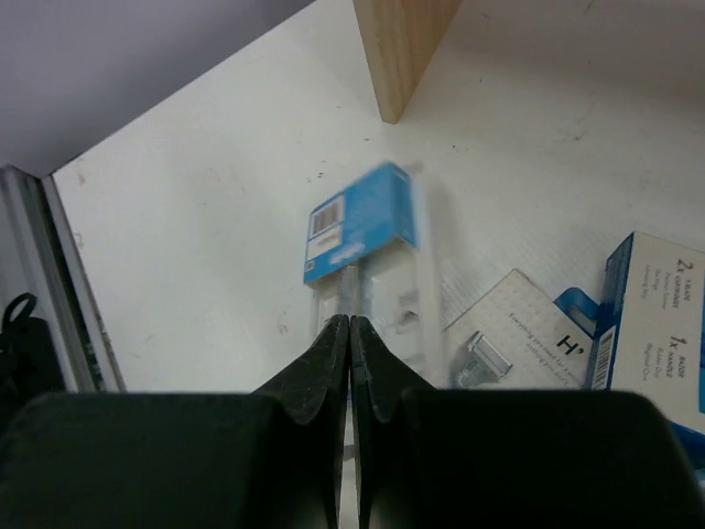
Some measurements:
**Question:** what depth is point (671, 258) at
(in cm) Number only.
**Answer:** 25.4

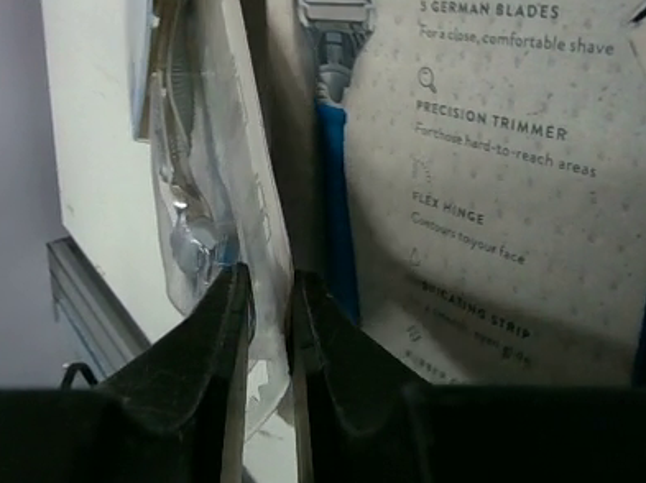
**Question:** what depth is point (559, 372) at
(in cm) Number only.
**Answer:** 12.4

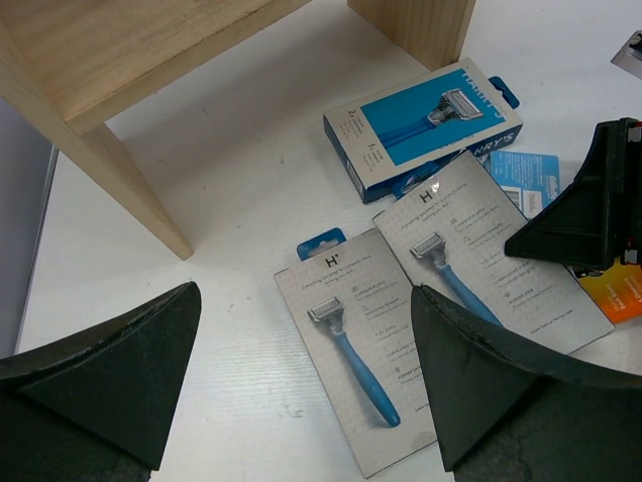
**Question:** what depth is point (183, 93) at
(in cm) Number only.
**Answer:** 52.7

